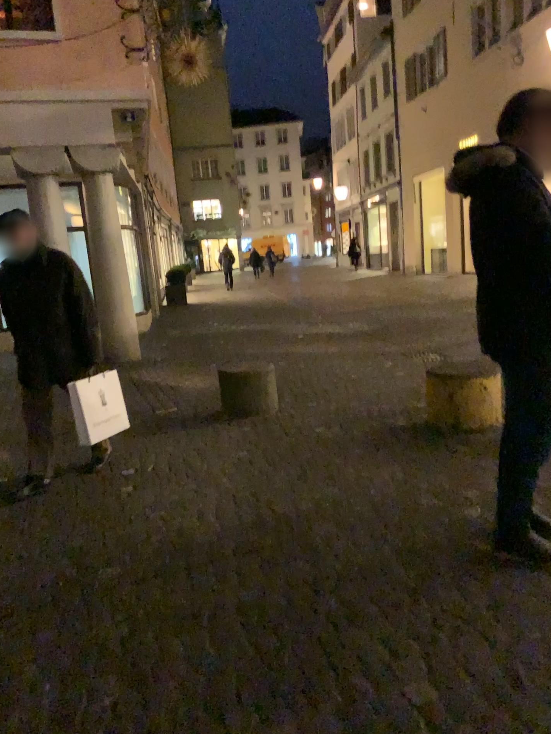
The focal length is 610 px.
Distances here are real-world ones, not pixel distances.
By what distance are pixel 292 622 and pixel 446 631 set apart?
0.51 meters

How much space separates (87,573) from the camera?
2.62 m

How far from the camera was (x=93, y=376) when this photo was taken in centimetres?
396

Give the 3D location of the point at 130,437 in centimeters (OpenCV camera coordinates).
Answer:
(-112, 55, 472)

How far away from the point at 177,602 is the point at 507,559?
1285mm

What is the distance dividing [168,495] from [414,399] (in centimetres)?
225

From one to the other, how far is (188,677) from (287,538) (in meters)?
0.94

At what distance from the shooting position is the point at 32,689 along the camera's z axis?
1903 mm

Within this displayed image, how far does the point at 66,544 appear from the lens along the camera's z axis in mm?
2933

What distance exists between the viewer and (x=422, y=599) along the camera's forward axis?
2.17 m

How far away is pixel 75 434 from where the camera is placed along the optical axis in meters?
3.98

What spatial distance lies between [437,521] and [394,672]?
3.44 feet

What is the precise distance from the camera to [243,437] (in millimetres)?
4364

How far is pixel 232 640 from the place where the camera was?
6.72 feet

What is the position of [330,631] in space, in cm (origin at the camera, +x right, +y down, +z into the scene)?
(18, 88, 204)

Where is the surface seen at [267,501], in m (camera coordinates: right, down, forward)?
(-0.05, 0.70, 3.19)

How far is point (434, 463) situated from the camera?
3.51m

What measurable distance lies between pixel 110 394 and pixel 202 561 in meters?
1.75
